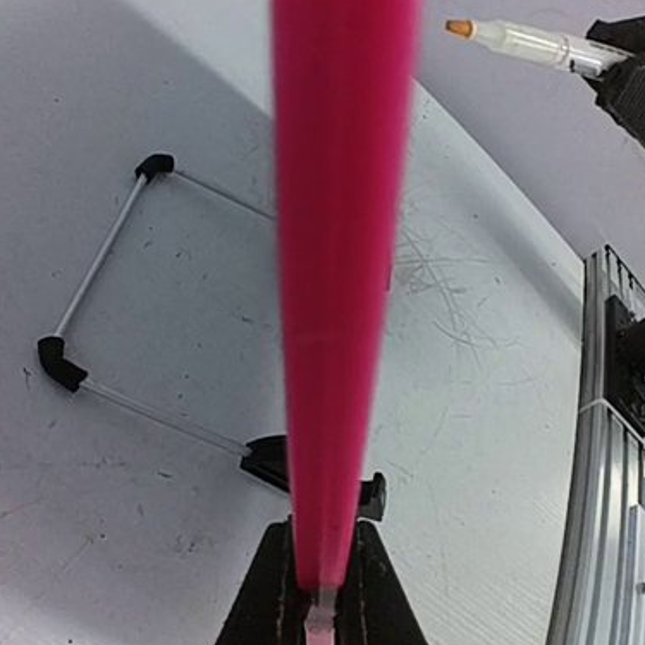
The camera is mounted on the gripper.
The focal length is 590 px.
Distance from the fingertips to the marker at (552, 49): 13 centimetres.
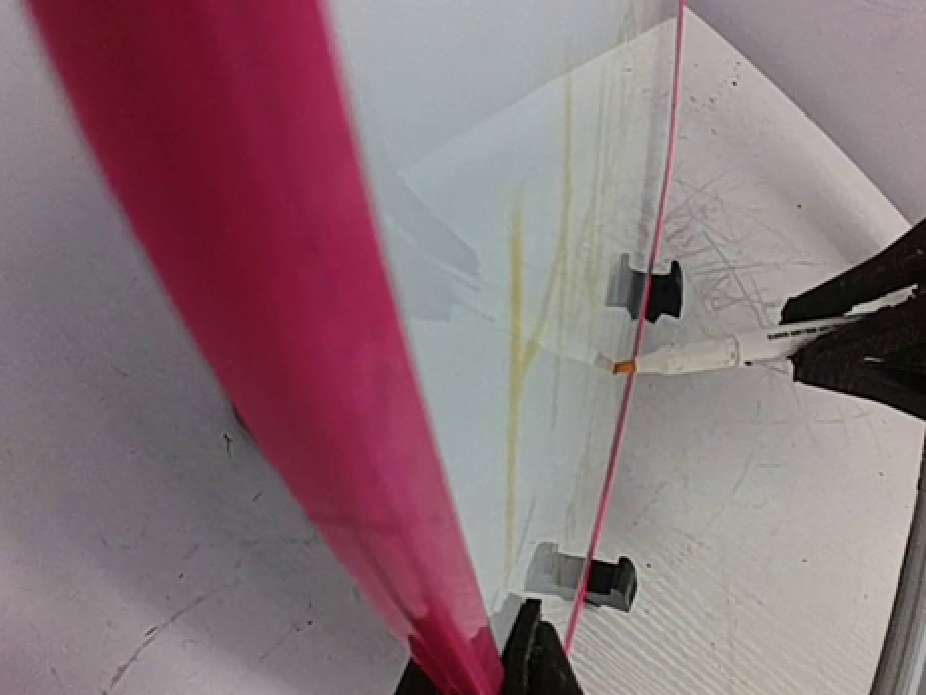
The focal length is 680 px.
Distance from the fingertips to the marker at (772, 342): 13 centimetres.
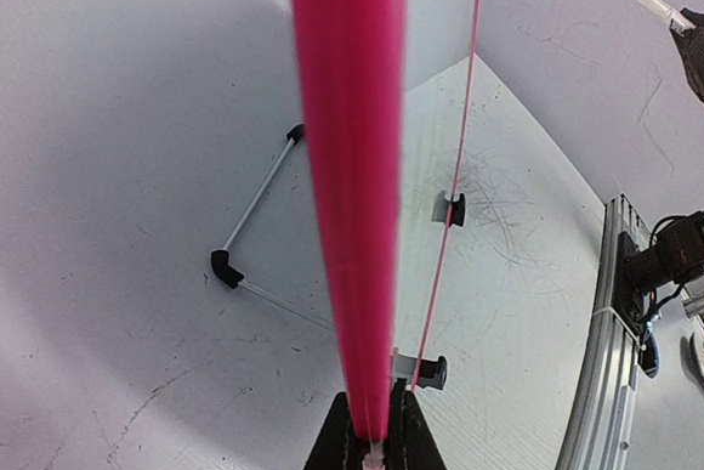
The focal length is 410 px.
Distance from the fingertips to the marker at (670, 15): 23 centimetres.
